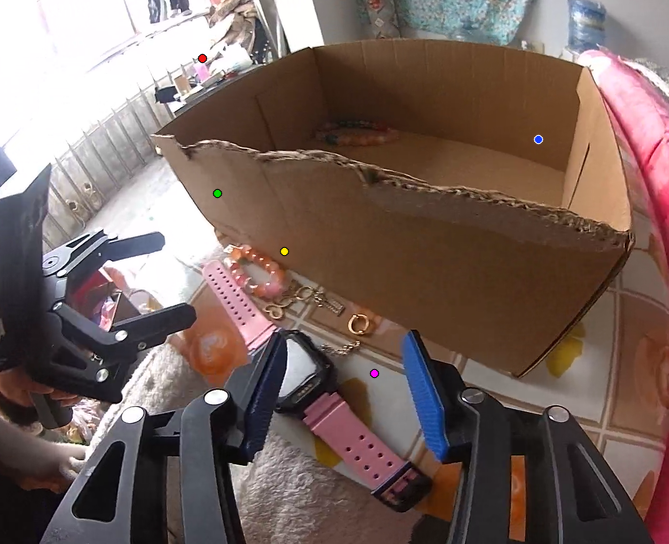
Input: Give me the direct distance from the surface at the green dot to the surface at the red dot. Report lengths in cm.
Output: ~213.2 centimeters.
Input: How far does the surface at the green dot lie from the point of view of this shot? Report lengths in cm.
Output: ~17.3 centimeters.
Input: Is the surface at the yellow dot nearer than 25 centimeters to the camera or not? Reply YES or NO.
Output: YES.
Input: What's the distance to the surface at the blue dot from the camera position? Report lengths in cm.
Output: ~21.3 centimeters.
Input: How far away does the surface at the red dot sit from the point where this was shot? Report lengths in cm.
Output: ~151.3 centimeters.
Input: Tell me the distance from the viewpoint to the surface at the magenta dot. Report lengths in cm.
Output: ~15.5 centimeters.
